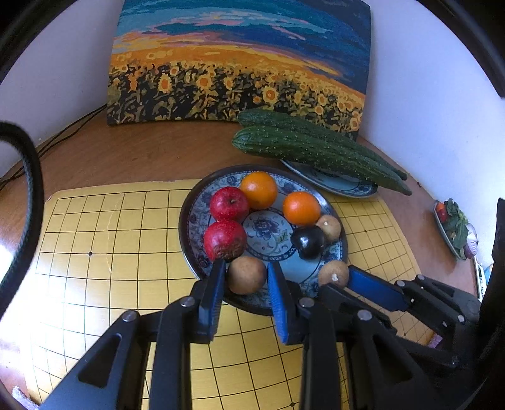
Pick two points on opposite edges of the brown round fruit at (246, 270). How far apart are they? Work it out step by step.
Real size ≈ 2.6 cm
Edges: (244, 295), (248, 255)
Size in the image = √((248 − 244)² + (295 − 255)²) = 40 px
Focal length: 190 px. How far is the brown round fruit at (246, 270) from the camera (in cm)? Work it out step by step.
Depth = focal length × real size ÷ size in the image = 190 × 2.6 ÷ 40 = 12.3 cm
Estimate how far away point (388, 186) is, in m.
0.215
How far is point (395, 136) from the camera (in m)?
0.358
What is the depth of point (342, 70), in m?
0.262
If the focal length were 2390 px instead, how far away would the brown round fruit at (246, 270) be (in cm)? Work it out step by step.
Depth = focal length × real size ÷ size in the image = 2390 × 2.6 ÷ 40 = 155.3 cm
